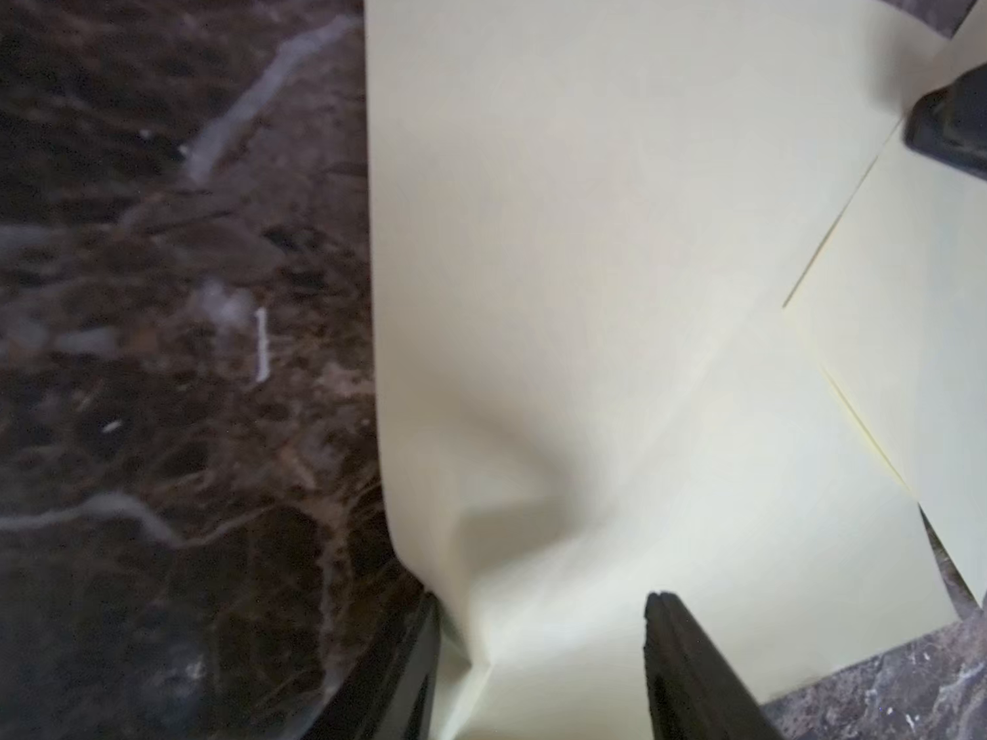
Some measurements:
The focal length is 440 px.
in the cam frame, jaws up or down toward the paper located at column 953, row 303
1: down
2: up
2
Ignoring left-right and up-down, how far ahead of the fingers along the approach axis is the paper located at column 953, row 303?
1: 0.17m
2: 0.09m
3: 0.05m
4: 0.33m
2
How much left-right adjustment before the fingers are lined up with the paper located at column 953, row 303?
1: 0.15m right
2: 0.15m left
1
